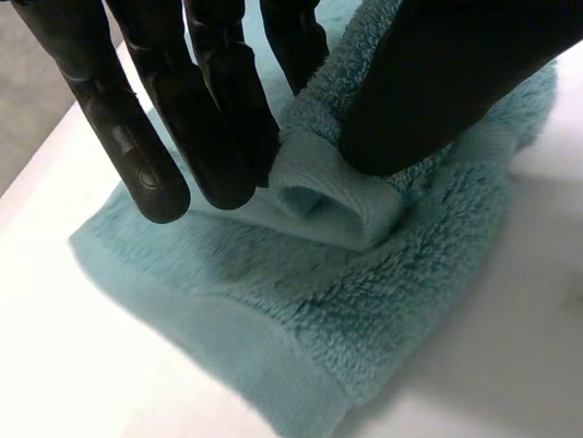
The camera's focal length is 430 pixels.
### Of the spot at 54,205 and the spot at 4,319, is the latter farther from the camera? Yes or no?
No.

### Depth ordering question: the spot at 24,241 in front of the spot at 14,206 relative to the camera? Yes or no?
Yes.

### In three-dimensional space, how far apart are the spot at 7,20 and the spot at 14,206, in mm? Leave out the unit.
271

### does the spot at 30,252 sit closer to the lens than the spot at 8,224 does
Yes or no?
Yes.

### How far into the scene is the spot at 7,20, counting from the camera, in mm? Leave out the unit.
551

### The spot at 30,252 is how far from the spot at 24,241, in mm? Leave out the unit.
36

